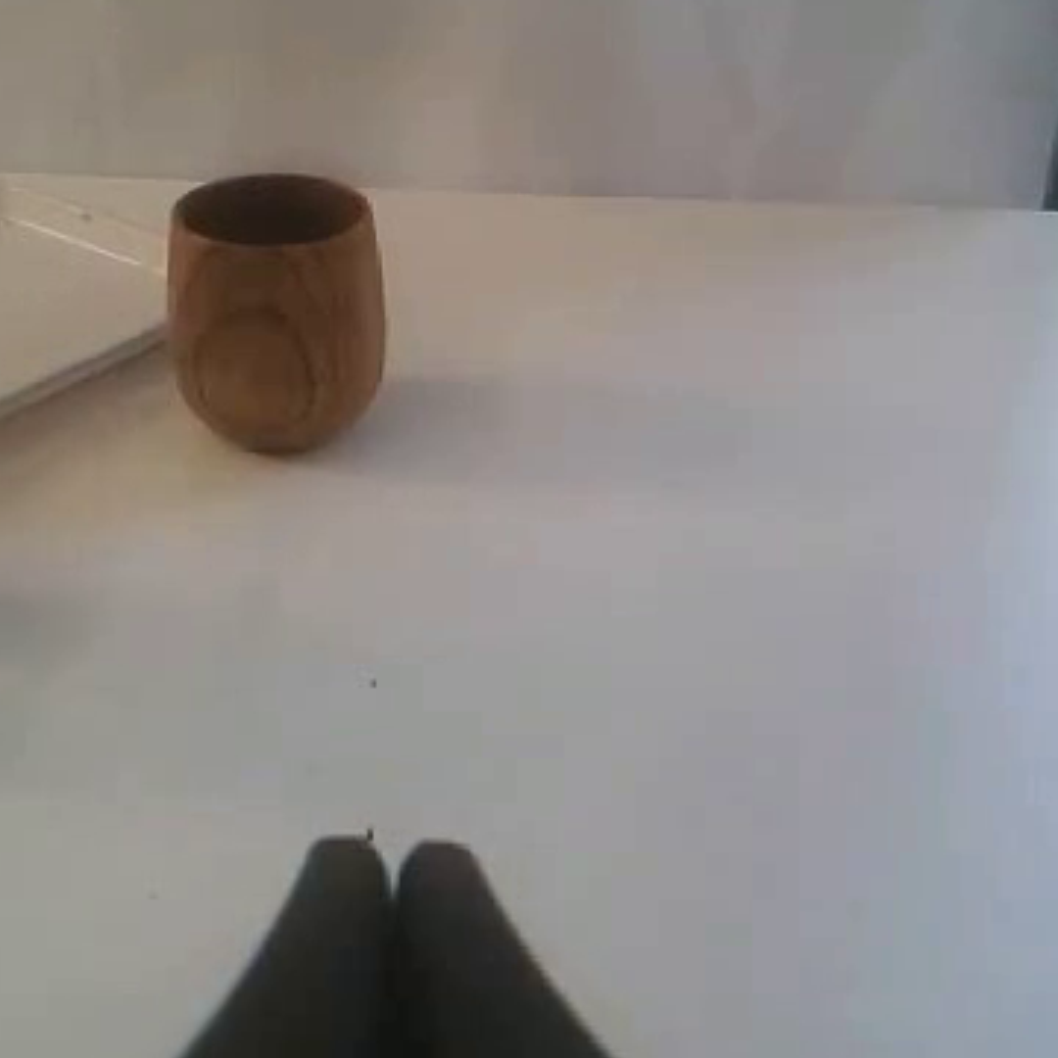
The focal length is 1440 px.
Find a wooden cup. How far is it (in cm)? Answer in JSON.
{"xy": [280, 312], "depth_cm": 46.5}
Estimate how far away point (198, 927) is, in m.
0.326
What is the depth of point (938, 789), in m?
0.361
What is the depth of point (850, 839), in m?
0.347
